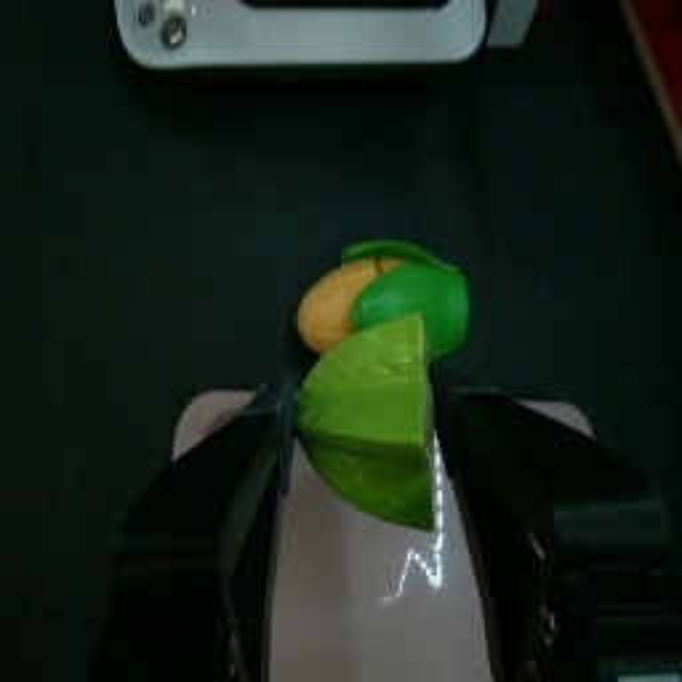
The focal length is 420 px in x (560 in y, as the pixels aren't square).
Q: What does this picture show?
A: A black gripper holds a green wedge-shaped object above a pale tray, with a toy corn cob and part of a white device on the dark surface beyond.
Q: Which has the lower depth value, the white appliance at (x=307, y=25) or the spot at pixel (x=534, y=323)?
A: the white appliance at (x=307, y=25)
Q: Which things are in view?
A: Gripper jaws, green wedge, toy corn, pale tray, white device
